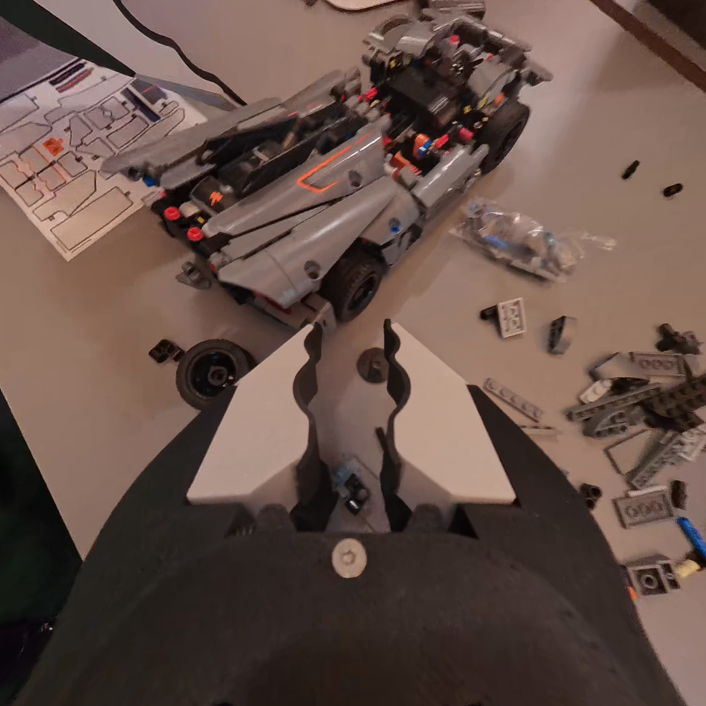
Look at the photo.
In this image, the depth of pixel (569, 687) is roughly 0.038 m.
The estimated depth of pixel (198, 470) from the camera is 0.067 m.
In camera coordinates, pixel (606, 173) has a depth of 0.237 m.
